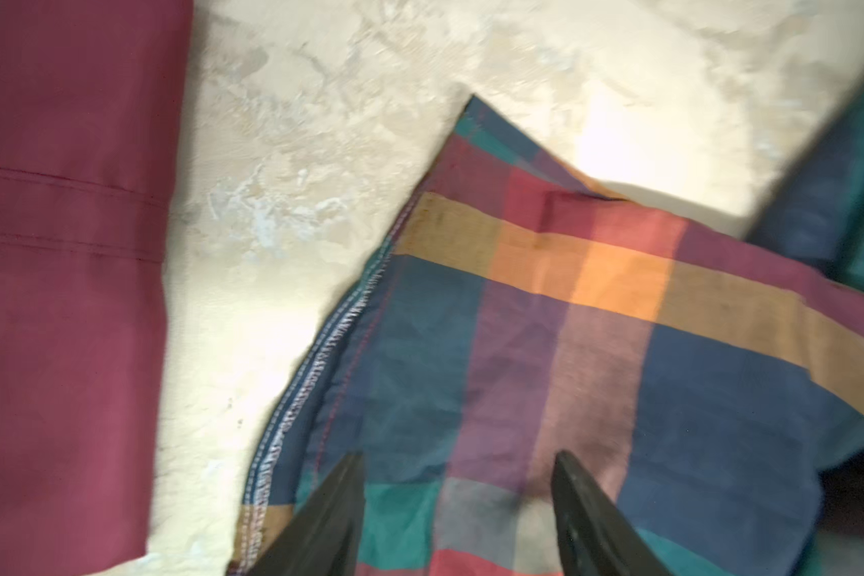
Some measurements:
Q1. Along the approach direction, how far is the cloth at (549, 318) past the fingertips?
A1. Approx. 11 centimetres.

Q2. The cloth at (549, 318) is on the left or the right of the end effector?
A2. Right.

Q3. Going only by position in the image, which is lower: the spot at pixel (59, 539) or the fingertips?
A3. The spot at pixel (59, 539).

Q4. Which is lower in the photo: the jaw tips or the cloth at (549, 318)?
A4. The jaw tips.

